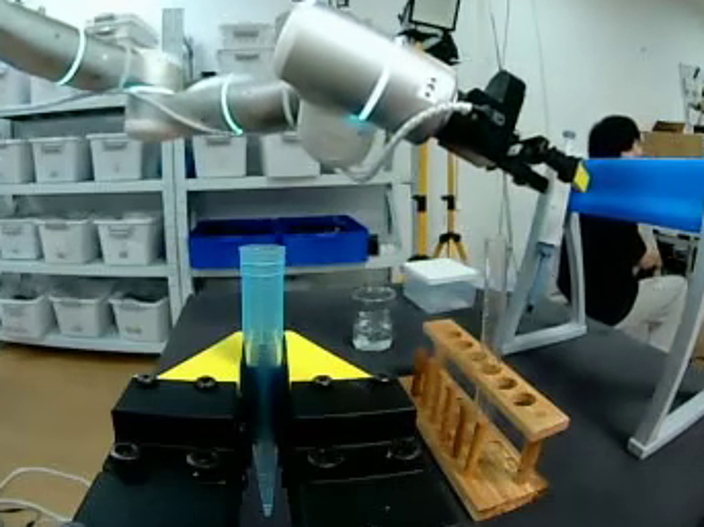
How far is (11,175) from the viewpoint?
168.2 cm

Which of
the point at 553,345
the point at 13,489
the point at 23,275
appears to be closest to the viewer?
the point at 553,345

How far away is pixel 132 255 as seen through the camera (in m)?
1.907

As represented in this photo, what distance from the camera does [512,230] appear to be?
9.229ft

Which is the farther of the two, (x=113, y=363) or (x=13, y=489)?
(x=113, y=363)

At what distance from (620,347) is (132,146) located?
6.664ft

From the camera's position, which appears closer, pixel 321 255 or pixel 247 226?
pixel 321 255

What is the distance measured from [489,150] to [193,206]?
2.219 m

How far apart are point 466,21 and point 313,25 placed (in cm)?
265.0

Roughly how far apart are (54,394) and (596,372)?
205.9cm

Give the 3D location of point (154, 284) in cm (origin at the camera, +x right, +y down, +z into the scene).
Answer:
(-107.3, 14.1, 222.5)

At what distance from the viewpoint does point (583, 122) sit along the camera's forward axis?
9.396 feet

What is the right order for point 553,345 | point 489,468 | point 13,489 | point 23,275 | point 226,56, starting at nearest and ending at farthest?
point 489,468, point 553,345, point 13,489, point 226,56, point 23,275

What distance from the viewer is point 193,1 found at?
212.8 centimetres

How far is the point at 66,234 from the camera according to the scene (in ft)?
5.904

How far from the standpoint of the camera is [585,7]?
8.871 feet

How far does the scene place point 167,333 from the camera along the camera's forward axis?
2080mm

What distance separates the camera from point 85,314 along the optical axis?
6.353 feet

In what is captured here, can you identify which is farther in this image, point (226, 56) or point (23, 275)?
point (23, 275)

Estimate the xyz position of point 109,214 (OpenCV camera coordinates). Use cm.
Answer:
(-132.9, -23.8, 211.9)

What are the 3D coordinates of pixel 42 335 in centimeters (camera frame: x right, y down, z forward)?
(-161.6, 47.1, 188.5)

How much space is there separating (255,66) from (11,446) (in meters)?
2.054

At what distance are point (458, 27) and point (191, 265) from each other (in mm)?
2218
